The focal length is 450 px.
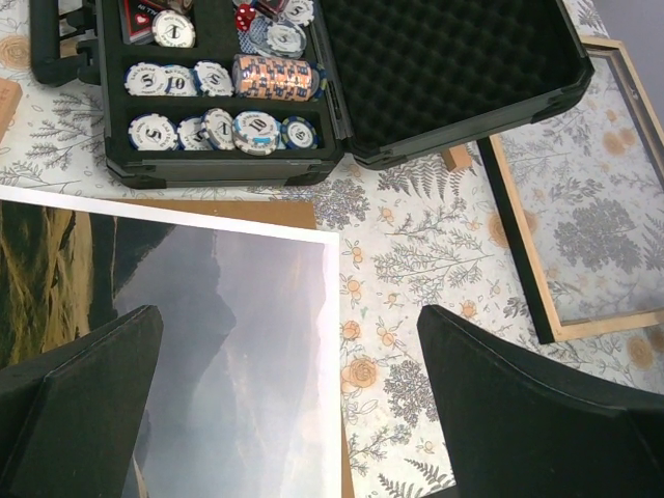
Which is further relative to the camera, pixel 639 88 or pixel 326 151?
pixel 639 88

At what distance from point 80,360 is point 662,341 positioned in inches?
26.39

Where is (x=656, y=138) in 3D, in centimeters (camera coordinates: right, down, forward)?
(48.0, -16.4, 69.7)

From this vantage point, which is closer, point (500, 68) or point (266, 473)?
point (266, 473)

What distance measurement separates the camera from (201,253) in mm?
386

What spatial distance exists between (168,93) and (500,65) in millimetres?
297

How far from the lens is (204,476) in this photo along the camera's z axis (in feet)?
1.083

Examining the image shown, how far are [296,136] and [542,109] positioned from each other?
216mm

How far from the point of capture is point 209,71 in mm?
396

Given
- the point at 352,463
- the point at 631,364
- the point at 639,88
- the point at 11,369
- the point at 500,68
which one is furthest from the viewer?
the point at 639,88

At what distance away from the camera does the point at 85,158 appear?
1.244 feet

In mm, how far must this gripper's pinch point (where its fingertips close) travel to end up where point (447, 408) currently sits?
56

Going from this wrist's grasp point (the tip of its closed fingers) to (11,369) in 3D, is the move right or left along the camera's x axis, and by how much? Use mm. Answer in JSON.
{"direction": "left", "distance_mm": 51}

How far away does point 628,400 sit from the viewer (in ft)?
0.229

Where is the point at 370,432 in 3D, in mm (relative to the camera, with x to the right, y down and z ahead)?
(34, 162, 395)

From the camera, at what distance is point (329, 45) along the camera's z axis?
17.96 inches

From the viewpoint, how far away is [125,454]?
0.369 ft

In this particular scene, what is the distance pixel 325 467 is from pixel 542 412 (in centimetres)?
32.8

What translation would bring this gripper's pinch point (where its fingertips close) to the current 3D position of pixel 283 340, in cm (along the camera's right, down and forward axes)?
(-2.9, 6.0, 24.0)

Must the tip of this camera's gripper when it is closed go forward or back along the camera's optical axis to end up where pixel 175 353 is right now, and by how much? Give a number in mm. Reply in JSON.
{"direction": "forward", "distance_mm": 202}

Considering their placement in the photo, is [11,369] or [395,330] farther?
[395,330]

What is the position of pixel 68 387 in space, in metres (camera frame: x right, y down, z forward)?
(-0.051, 0.027, 0.083)

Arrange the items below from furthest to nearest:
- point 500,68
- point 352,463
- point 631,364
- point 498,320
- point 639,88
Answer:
point 639,88
point 631,364
point 498,320
point 500,68
point 352,463

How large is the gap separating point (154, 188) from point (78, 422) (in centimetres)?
32.7

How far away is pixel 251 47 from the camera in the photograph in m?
0.433

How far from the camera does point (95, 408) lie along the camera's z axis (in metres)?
0.094

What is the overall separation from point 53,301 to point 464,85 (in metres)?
0.397
